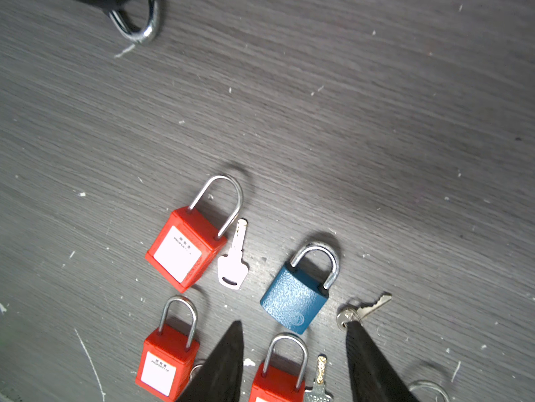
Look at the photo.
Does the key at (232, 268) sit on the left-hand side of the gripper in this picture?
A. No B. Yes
B
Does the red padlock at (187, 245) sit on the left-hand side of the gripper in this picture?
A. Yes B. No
A
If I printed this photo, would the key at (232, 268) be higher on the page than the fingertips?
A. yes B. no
A
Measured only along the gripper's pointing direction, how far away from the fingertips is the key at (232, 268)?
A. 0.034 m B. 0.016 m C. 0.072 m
C
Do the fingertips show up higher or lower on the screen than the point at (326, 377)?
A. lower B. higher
B
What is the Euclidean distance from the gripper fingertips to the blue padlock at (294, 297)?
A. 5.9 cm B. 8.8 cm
A
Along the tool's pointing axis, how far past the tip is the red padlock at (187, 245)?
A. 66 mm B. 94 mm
A
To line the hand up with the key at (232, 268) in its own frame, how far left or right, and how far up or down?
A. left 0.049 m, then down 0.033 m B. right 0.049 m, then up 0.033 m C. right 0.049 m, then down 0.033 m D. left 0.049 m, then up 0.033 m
A
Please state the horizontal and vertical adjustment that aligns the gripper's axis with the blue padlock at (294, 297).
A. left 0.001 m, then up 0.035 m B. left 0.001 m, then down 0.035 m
B
